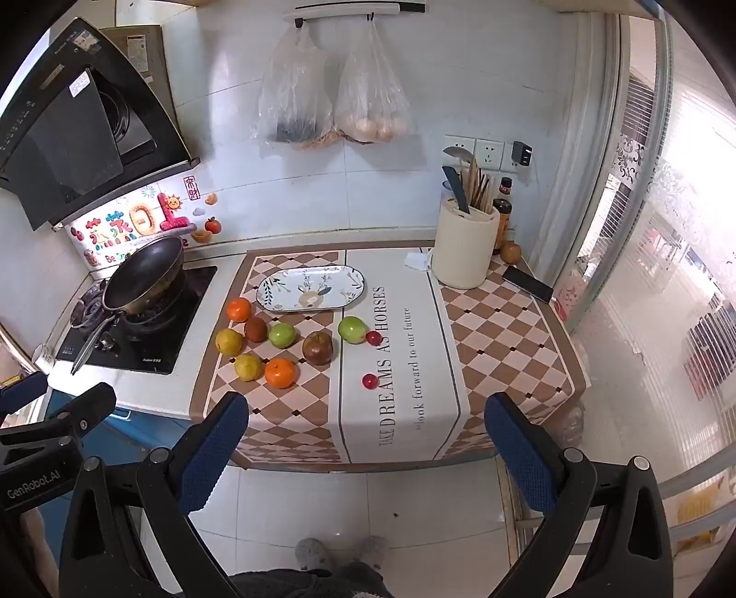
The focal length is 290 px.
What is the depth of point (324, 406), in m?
0.516
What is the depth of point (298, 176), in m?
0.707
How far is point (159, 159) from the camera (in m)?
0.520
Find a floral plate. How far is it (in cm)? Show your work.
Pixel: (320, 287)
Edges: (257, 292), (364, 285)
Apparent size = √((364 − 257)² + (292 − 285)²) = 107 px
Actual size ≈ 28.1 cm
Depth = focal length × actual size ÷ apparent size = 290 × 28.1 ÷ 107 = 76.2 cm
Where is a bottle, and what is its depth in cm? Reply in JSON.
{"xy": [502, 204], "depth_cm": 68.8}
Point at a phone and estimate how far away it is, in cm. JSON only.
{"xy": [520, 279], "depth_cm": 72.6}
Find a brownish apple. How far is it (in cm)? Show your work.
Pixel: (318, 345)
Edges: (317, 331), (317, 365)
Apparent size = 365 − 331 = 34 px
Actual size ≈ 6.9 cm
Depth = focal length × actual size ÷ apparent size = 290 × 6.9 ÷ 34 = 58.9 cm
